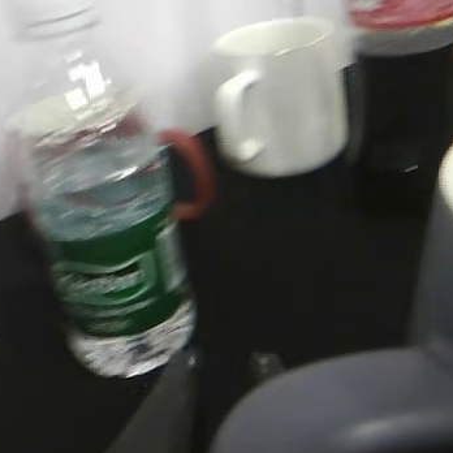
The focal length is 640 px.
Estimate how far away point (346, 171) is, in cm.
43.2
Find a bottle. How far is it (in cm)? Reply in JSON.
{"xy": [95, 171], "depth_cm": 24.9}
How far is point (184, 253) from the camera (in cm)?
37.7
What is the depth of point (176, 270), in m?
0.29
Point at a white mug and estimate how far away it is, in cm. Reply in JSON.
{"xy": [280, 106], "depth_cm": 42.7}
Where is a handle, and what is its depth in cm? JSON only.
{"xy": [242, 149], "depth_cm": 42.7}
